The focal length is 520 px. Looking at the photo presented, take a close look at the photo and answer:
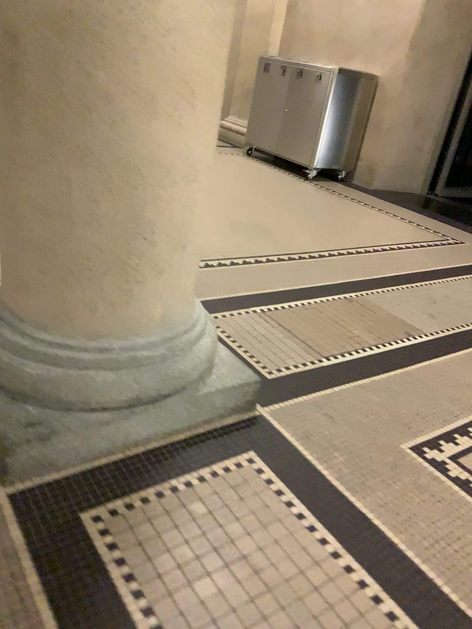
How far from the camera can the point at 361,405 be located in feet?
5.58

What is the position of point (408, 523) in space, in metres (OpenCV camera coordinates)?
(0.42, 0.52, 1.26)

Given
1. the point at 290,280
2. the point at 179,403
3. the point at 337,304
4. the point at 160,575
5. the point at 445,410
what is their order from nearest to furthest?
the point at 160,575, the point at 179,403, the point at 445,410, the point at 337,304, the point at 290,280

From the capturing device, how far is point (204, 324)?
1553mm

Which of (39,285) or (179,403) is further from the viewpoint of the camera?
(179,403)

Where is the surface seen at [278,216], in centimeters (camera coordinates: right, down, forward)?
(30, -64, 368)

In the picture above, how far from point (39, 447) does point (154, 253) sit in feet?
1.70

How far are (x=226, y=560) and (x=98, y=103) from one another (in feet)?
3.19

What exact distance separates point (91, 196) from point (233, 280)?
1400mm

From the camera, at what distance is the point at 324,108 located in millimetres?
4844

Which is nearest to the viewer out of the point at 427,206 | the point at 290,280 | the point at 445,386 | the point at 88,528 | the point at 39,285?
the point at 88,528

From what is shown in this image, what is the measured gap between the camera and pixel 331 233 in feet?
11.6

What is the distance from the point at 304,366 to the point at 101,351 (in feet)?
2.72

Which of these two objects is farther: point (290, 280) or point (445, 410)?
point (290, 280)

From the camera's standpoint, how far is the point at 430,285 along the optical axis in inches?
114

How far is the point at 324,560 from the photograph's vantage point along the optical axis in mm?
1125

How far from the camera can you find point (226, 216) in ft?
11.3

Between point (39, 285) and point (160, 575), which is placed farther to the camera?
point (39, 285)

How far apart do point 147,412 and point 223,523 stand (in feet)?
1.10

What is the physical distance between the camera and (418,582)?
3.67 feet

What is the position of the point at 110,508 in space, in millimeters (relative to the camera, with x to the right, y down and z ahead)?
(-276, 446, 1160)

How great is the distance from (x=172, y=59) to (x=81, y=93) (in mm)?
196

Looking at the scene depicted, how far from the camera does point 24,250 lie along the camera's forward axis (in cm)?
122
